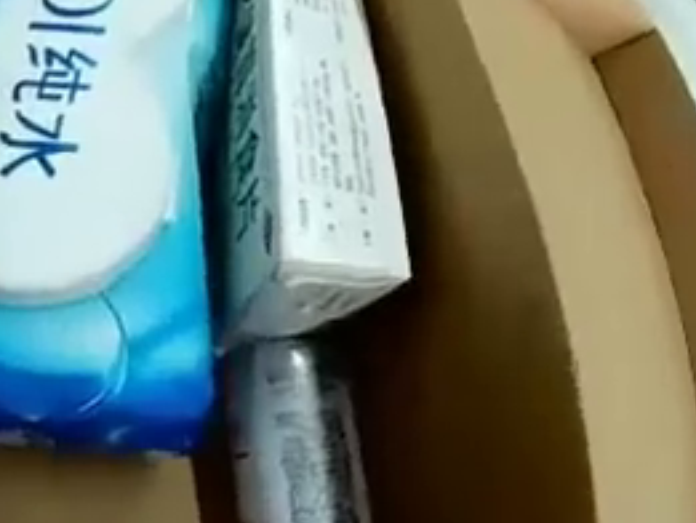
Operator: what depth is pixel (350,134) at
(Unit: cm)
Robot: 12.0 cm
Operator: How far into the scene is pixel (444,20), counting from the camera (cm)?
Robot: 12.4 cm
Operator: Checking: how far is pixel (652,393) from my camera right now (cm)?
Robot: 13.1 cm
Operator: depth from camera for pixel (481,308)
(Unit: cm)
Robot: 10.8 cm
